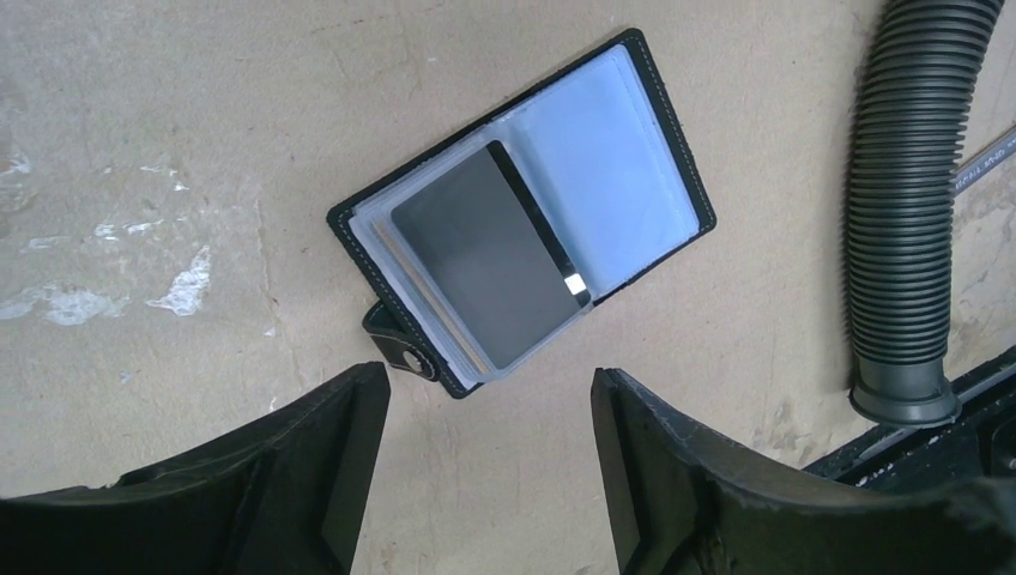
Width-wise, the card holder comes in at 3.9 inches.
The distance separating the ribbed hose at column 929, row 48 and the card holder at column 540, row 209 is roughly 8.0 inches.
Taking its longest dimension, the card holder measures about 6.7 inches.
